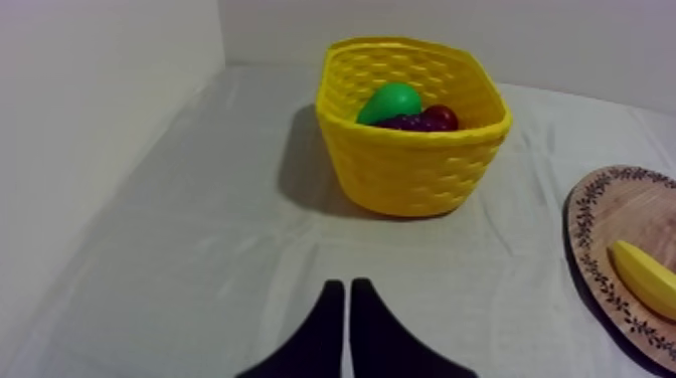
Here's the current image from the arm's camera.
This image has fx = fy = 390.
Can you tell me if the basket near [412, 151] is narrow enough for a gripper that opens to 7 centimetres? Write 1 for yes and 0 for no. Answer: 0
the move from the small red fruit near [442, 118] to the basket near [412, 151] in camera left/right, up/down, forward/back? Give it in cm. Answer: 6.2 to the left, 5.5 down and 12.9 back
